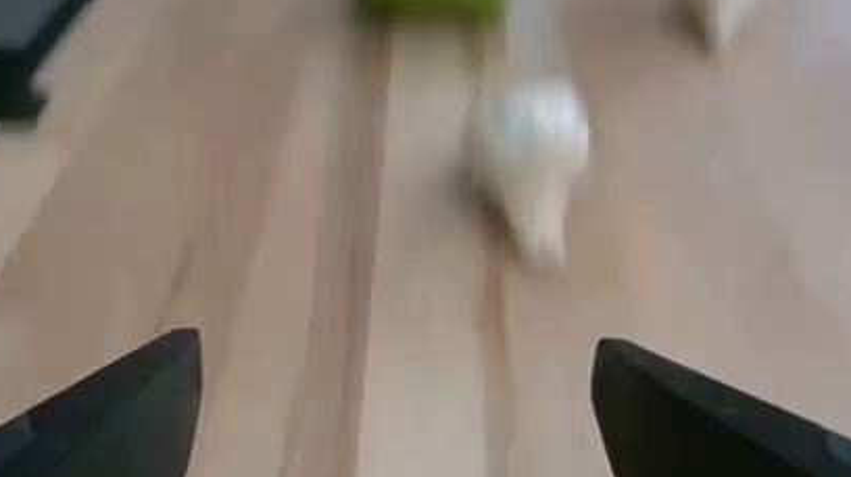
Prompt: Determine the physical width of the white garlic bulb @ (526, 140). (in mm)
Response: Close to 44 mm.

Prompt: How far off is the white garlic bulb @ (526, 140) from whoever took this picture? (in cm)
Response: That's 25.6 cm.

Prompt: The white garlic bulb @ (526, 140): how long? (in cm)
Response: Estimated 6.8 cm.

